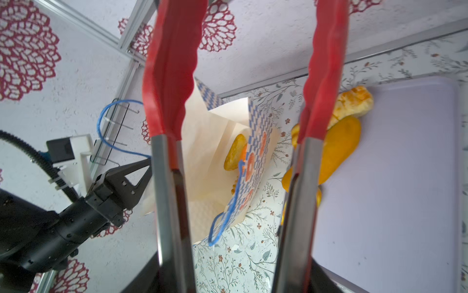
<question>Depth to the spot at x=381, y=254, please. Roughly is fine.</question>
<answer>Its depth is about 0.28 meters.</answer>
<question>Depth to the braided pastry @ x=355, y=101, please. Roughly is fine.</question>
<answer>Its depth is about 0.34 meters.</answer>
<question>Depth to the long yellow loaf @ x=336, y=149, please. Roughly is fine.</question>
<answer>Its depth is about 0.33 meters.</answer>
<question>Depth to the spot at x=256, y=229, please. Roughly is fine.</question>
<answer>Its depth is about 0.46 meters.</answer>
